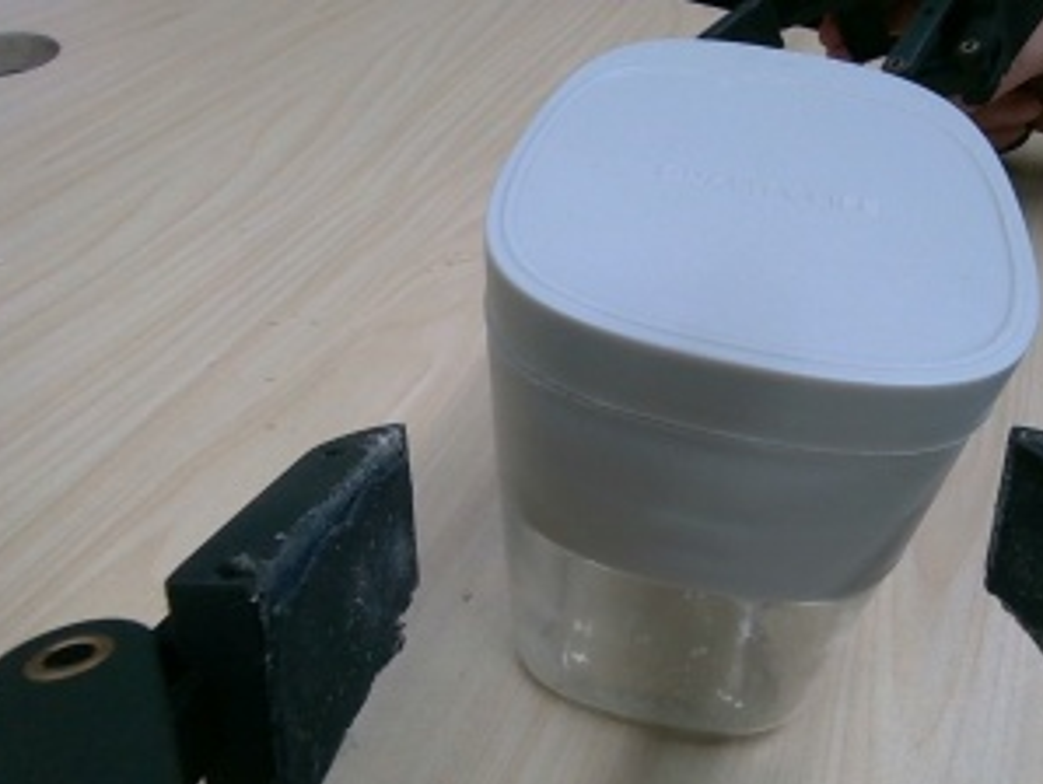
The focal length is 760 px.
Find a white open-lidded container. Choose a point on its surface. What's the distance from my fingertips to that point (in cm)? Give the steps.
Where the fingertips would meet: pixel (702, 470), depth ≈ 11.4 cm
White open-lidded container: pixel (764, 285), depth ≈ 9.8 cm
Ahead = object depth − fingertip depth = 9.8 − 11.4 = -1.6 cm
Right of the fingertips ≈ 0.7 cm
Down from the fingertips ≈ -2.5 cm
Straight-line distance = √(ahead² + right² + down²) = √((-1.6)² + 0.7² + (-2.5)²) = 3.0 cm
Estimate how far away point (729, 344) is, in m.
0.090
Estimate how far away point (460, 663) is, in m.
0.176
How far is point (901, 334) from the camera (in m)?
0.095
